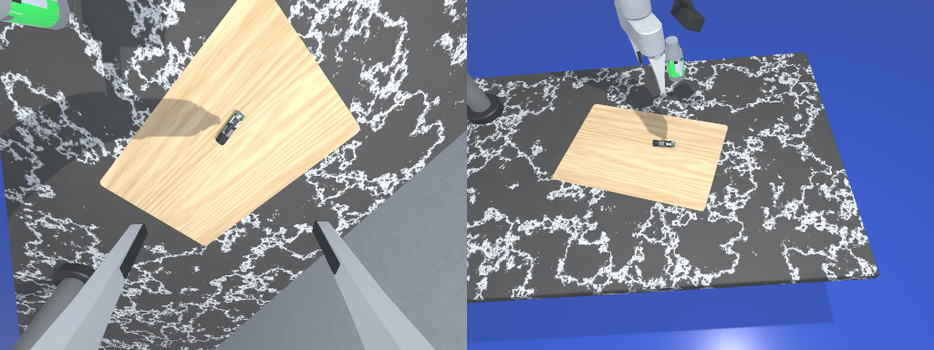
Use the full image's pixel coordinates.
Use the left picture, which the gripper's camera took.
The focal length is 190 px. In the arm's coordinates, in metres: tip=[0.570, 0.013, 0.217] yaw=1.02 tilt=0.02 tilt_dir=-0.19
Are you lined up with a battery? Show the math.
Battery: pixel (230, 127)
Spot straight below the gripper: (228, 123)
Gap right in the picture ≈ 0.002 m
Gap up in the picture ≈ -0.006 m
Picture right, in the arm's axes = (cos(yaw), sin(yaw)) = (cos(1.02), sin(1.02)) = (0.523, 0.852)
Picture up, in the arm's axes = (-sin(yaw), cos(yaw)) = (-0.852, 0.523)
Move = gap right × picture right + gap up × picture up = 0.002 × (0.523, 0.852) + (-0.006) × (-0.852, 0.523) = (0.006, -0.001) m
Goal = tip + move = (0.570, 0.013) + (0.006, -0.001) = (0.576, 0.012) m
Distance to move = √(0.006² + (-0.001)²) = 0.006 m
Lined up (within 0.02 m)? 0.006 < 0.02, so yes
